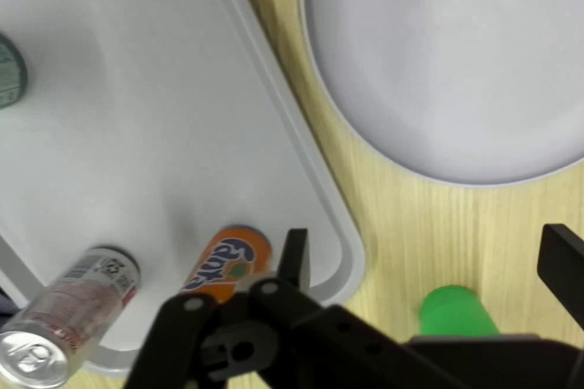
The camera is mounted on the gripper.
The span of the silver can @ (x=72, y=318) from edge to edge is 0.055 m.
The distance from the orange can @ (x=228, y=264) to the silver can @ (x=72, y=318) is 0.112 m.
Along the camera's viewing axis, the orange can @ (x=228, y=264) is 0.306 m out.
